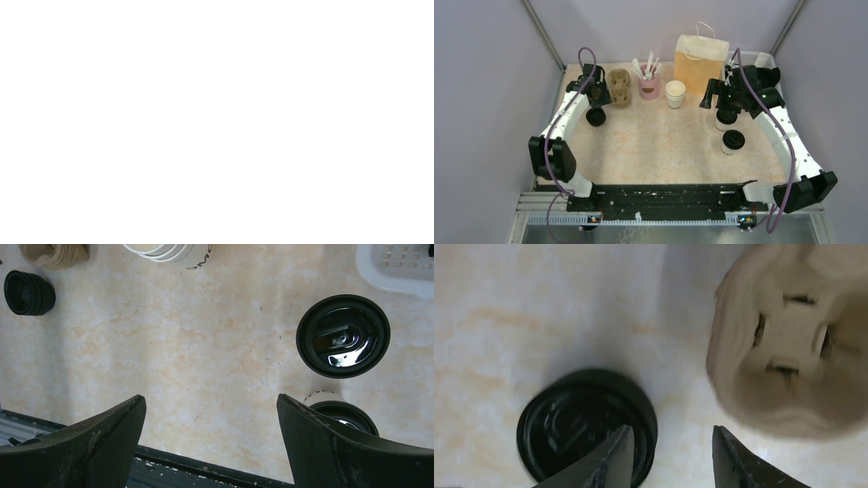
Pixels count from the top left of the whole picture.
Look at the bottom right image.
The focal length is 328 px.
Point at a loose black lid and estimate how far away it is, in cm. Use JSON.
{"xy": [573, 422], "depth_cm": 21.7}
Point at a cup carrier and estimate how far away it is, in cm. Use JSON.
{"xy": [815, 340], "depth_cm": 21.2}
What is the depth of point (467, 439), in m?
0.26
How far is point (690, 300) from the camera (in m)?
0.23
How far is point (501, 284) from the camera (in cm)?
22.8
